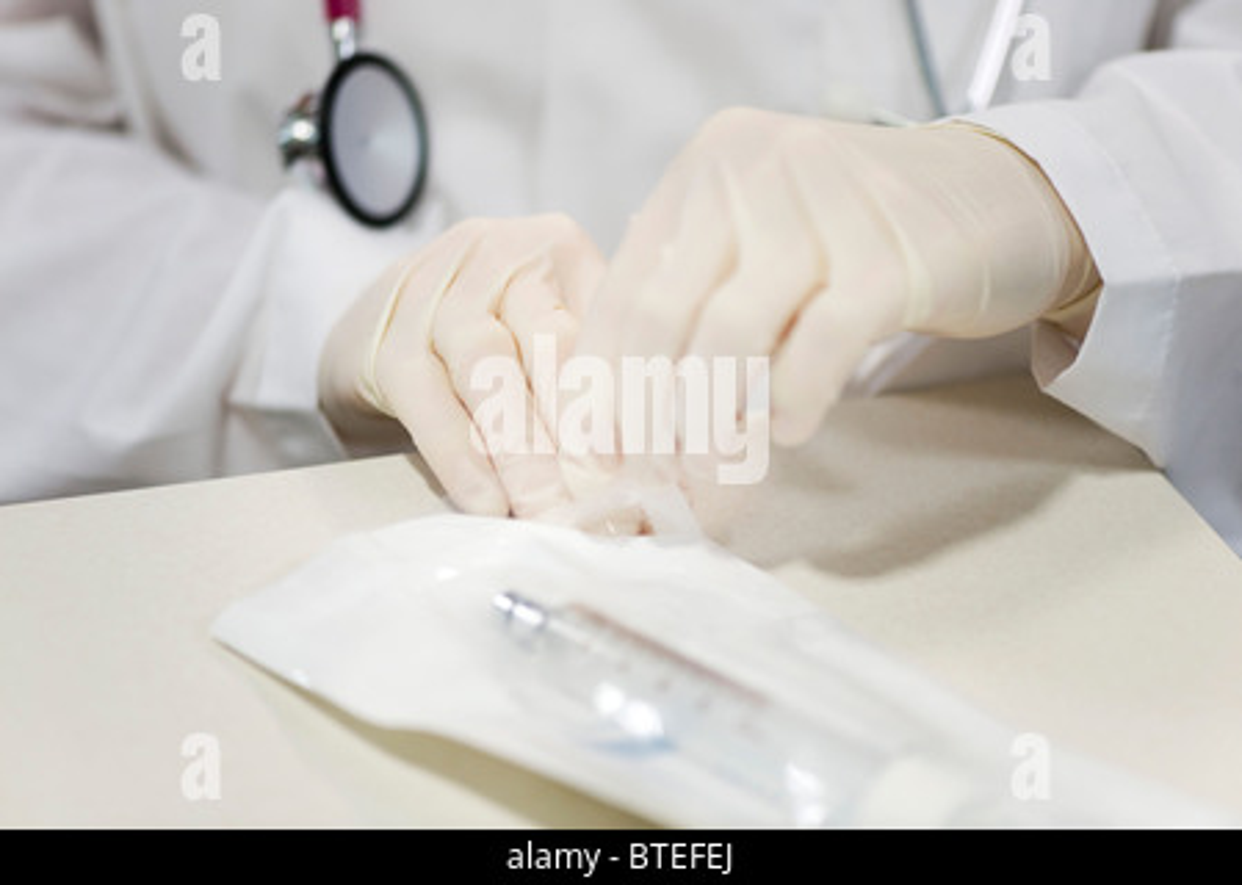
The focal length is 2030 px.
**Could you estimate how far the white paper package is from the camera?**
38.8 centimetres

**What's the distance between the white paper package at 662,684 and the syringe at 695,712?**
0.9 centimetres

